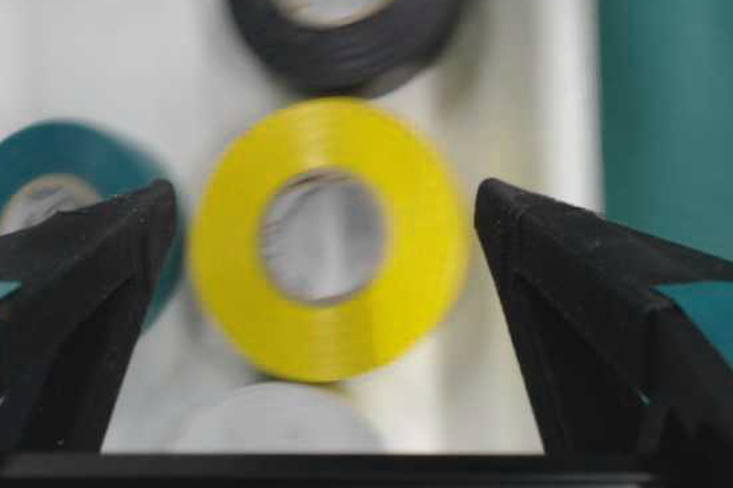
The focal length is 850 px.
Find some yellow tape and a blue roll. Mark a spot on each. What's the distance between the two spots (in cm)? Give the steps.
Yellow tape: pixel (295, 339), depth ≈ 21.6 cm
Blue roll: pixel (52, 166), depth ≈ 24.9 cm
Gap in the image plane ≈ 8.4 cm
Depth gap = 24.9 - 21.6 = 3.3 cm
Distance = √(gap in the image plane² + depth gap²) = √(8.4² + 3.3²) = 9.0 cm
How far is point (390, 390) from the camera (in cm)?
22.7
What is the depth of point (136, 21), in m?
0.27
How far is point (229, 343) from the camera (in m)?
0.24
